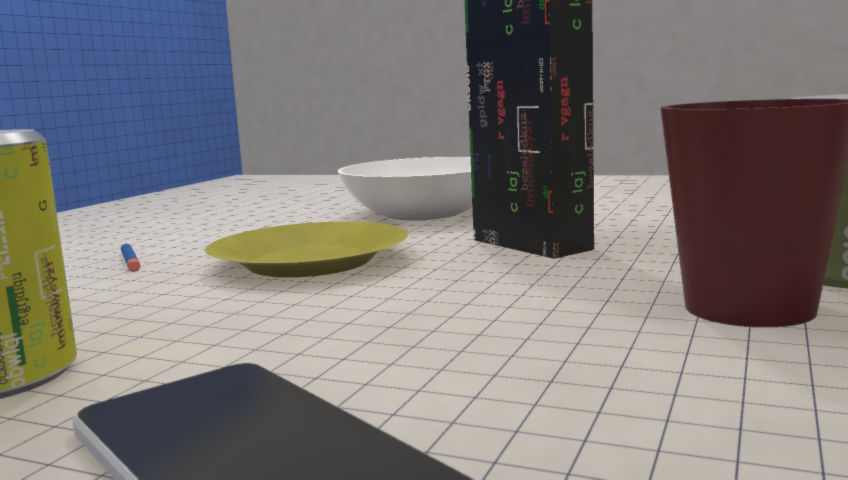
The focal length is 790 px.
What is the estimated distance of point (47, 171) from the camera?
348 mm

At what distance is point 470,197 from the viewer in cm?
68.7

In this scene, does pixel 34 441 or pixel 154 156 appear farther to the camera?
pixel 154 156

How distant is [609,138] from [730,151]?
10.293 feet

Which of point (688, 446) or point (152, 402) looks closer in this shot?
point (688, 446)

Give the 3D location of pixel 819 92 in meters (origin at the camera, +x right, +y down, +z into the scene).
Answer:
(1.471, -0.549, 2.926)

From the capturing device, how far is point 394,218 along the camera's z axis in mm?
714

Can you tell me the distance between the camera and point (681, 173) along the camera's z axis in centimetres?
37.8

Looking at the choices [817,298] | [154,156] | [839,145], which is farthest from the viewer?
[154,156]

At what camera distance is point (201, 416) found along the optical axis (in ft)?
0.93

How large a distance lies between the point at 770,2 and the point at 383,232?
2.86m

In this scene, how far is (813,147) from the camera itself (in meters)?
0.35

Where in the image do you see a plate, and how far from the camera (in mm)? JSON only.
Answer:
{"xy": [307, 247], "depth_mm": 593}

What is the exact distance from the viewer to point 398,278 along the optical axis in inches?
19.76

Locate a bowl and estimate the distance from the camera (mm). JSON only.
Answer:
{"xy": [412, 190], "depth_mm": 663}

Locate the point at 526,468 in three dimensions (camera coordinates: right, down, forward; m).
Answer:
(0.033, 0.073, 0.251)

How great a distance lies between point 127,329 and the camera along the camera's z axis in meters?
0.42

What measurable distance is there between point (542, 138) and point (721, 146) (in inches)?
7.04
